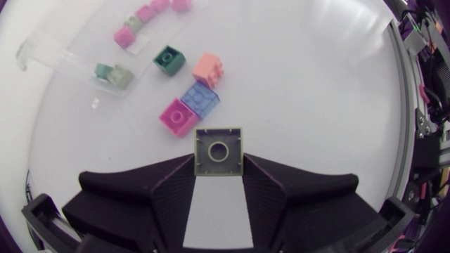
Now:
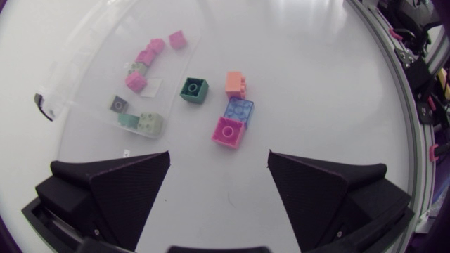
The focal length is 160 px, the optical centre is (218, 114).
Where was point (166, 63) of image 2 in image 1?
[161, 23]
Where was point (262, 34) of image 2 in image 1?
[271, 24]
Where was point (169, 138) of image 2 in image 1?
[131, 99]
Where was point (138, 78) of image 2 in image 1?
[126, 33]
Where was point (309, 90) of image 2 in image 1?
[292, 106]
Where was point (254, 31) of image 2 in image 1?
[265, 17]
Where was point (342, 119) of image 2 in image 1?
[314, 156]
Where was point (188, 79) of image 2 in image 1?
[167, 47]
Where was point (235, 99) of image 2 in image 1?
[200, 84]
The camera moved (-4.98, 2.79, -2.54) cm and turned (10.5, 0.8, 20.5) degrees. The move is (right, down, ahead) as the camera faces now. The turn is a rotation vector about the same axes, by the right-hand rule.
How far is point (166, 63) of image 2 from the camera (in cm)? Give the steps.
Match in image 1: (161, 23)
Lens distortion: too large to triangulate
Depth by eye ≈ 29.5 cm
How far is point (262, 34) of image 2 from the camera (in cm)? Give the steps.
Match in image 1: (271, 24)
Lens distortion: too large to triangulate
Depth by eye ≈ 26.6 cm
